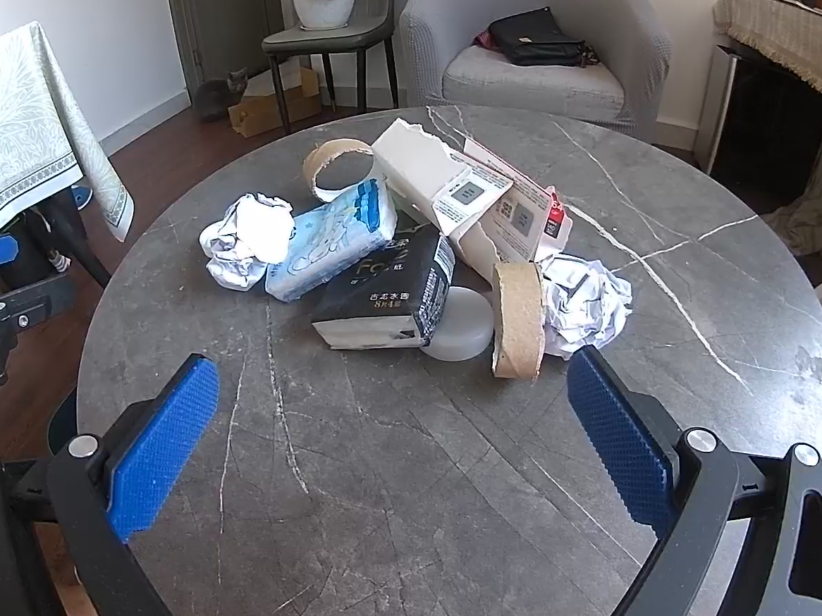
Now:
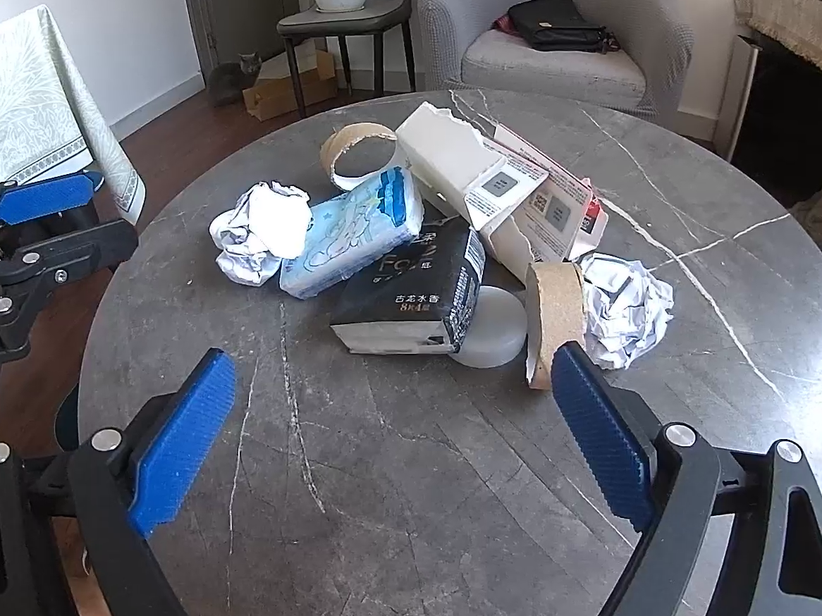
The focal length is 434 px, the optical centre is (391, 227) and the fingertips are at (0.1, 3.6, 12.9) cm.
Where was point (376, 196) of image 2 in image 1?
[353, 205]
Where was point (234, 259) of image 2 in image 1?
[223, 265]
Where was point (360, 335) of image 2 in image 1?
[338, 331]
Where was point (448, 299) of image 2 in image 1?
[417, 296]
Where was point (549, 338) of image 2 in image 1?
[510, 329]
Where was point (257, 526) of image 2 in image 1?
[245, 507]
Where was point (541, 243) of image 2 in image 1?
[507, 247]
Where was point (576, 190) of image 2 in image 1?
[538, 197]
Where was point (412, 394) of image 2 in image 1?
[387, 385]
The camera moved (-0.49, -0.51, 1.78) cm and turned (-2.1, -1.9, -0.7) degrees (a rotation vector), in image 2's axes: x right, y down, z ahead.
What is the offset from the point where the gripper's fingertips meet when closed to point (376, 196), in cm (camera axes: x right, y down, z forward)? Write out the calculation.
In image 1: (353, 205)
Lens distortion: small
With the camera's turn undone = (353, 205) rotated by (2.1, 1.9, 0.7) degrees = (368, 189)
Disparity in x = 368 - 376 = -8 px, too small to triangulate
Depth by eye ~ 21.1 cm
Right of the camera = (x - centre x) * depth / focal length = (376 - 391) * 21.1 / 434 = -0.7 cm
Down from the camera = (y - centre y) * depth / focal length = (196 - 227) * 21.1 / 434 = -1.5 cm
Offset = (right, down, depth) - fingertips = (-0.7, -1.5, 21.1) - (0.1, 3.6, 12.9) = (-0.8, -5.1, 8.2) cm
Between the fingers? no
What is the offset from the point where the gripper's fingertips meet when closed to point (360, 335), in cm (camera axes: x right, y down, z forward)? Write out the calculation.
In image 1: (338, 331)
Lens distortion: small
With the camera's turn undone = (338, 331) rotated by (2.1, 1.9, 0.7) degrees = (352, 313)
Disparity in y = 313 - 335 = -22 px
Pixels from centre = 313 - 227 = 86 px
Depth = (focal length * move down - pixels from centre * move ahead) / disparity = (434 * (-0.51) - 86 * 1.78) / (-22) = (-221.34 - 153.08) / (-22) = -374.42 / (-22) = 17.0 cm
Right of the camera = (x - centre x) * depth / focal length = (360 - 391) * 17.0 / 434 = -1.2 cm
Down from the camera = (y - centre y) * depth / focal length = (335 - 227) * 17.0 / 434 = 4.2 cm
Offset = (right, down, depth) - fingertips = (-1.2, 4.2, 17.0) - (0.1, 3.6, 12.9) = (-1.3, 0.6, 4.1) cm
Between the fingers? no
